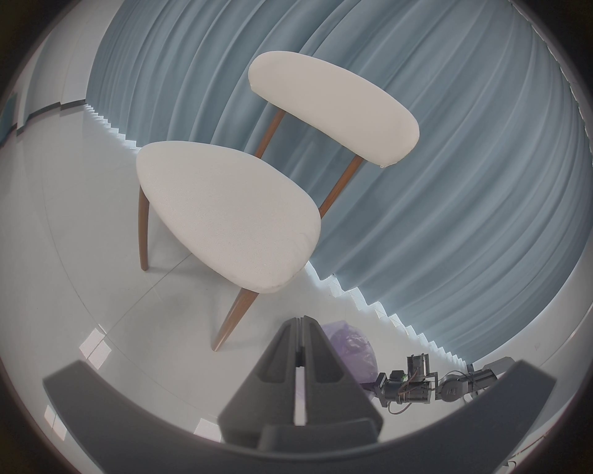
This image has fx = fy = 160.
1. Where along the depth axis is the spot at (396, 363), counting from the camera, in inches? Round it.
I'd say 27 in.
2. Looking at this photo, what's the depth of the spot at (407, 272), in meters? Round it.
Around 0.73 m.
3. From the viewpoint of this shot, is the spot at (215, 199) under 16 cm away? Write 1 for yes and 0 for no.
0
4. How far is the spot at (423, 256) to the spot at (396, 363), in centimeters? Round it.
I'd say 66 cm.
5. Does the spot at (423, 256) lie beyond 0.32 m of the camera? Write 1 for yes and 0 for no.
1
